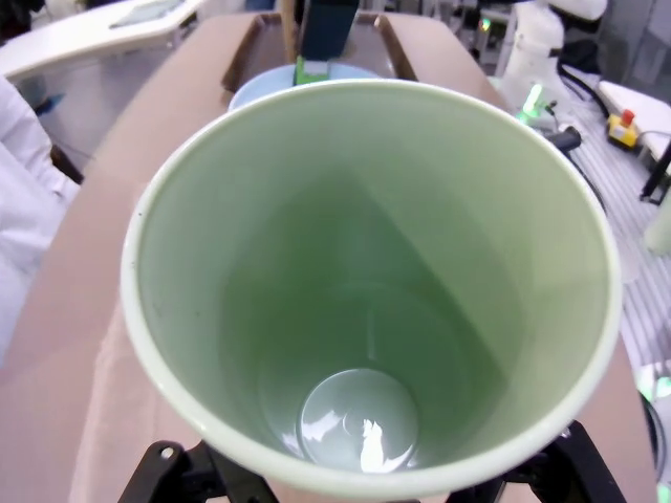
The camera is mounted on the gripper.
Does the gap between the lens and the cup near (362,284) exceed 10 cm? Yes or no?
Yes
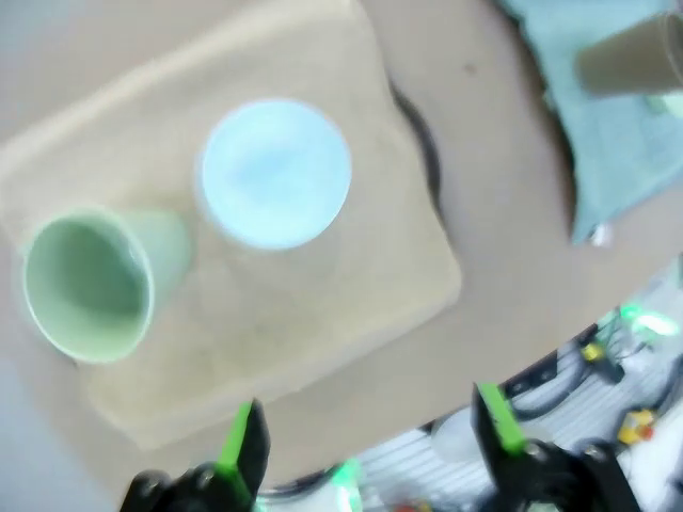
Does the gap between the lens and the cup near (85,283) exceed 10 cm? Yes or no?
Yes
